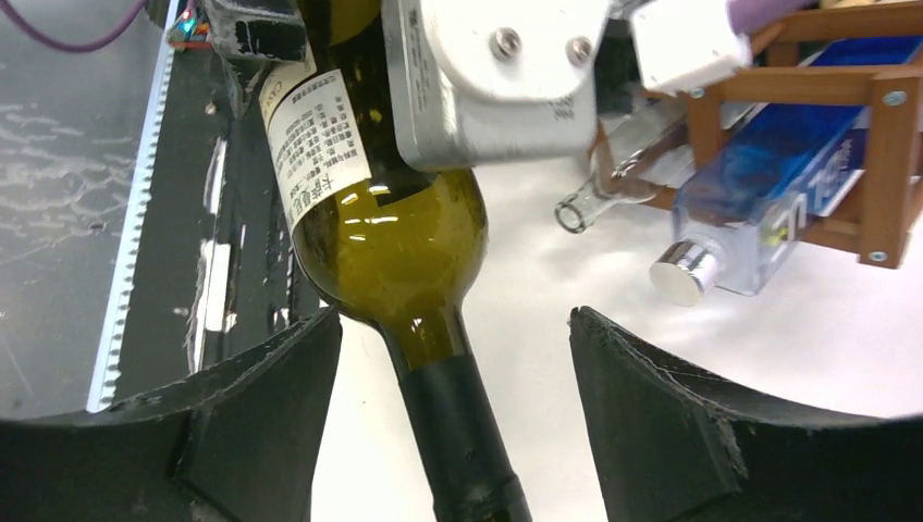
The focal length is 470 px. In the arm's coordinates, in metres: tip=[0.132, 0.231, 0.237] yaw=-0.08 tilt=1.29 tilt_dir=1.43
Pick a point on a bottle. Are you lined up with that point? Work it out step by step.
Bottle: at (385, 220)
Where the gripper would land if lowered vertically: (448, 323)
Error right in the image ~ -0.023 m
Error up in the image ~ 0.029 m
Image right, in the arm's axes = (cos(yaw), sin(yaw)) = (cos(-0.08), sin(-0.08)) = (0.997, -0.080)
Image up, in the arm's axes = (-sin(yaw), cos(yaw)) = (0.080, 0.997)
Move = error right * image right + error up * image up = -0.023 * (0.997, -0.080) + 0.029 * (0.080, 0.997) = (-0.021, 0.031) m
New position = tip + move = (0.132, 0.231) + (-0.021, 0.031) = (0.111, 0.262) m
Length of the move = sqrt((-0.021)**2 + 0.031**2) = 0.037 m
Lined up (within 0.02 m)? 0.037 >= 0.02, so no
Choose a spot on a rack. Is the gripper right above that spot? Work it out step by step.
Rack: at (866, 227)
Where the gripper would land if lowered vertically: (448, 323)
Error right in the image ~ 0.274 m
Error up in the image ~ 0.091 m
Image right, in the arm's axes = (cos(yaw), sin(yaw)) = (cos(-0.08), sin(-0.08)) = (0.997, -0.080)
Image up, in the arm's axes = (-sin(yaw), cos(yaw)) = (0.080, 0.997)
Move = error right * image right + error up * image up = 0.274 * (0.997, -0.080) + 0.091 * (0.080, 0.997) = (0.280, 0.069) m
New position = tip + move = (0.132, 0.231) + (0.280, 0.069) = (0.412, 0.300) m
Length of the move = sqrt(0.280**2 + 0.069**2) = 0.288 m
Lined up (within 0.02 m)? 0.288 >= 0.02, so no
